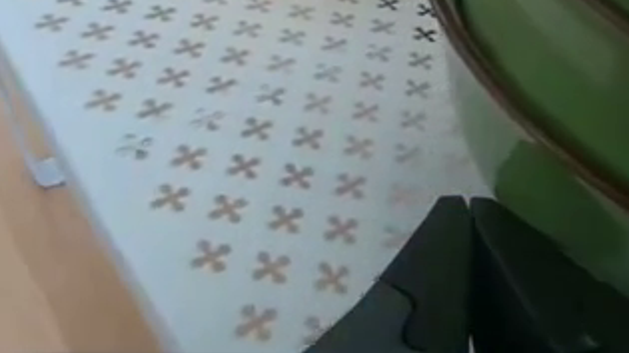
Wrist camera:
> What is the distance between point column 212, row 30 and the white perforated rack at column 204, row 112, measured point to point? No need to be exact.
The estimated distance from the white perforated rack at column 204, row 112 to point column 212, row 30 is 3 cm.
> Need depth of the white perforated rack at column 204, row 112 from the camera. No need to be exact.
The distance between the camera and the white perforated rack at column 204, row 112 comes out to 16 cm.
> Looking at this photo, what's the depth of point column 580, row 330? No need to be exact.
From the lens, point column 580, row 330 is about 6 cm away.
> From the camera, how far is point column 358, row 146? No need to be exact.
Judging by eye, point column 358, row 146 is 16 cm from the camera.
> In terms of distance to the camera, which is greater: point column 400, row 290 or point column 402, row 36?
Between point column 402, row 36 and point column 400, row 290, the one that lies farther from the camera is point column 402, row 36.
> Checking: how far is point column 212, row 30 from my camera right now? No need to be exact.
The camera sees point column 212, row 30 at a depth of 19 cm.
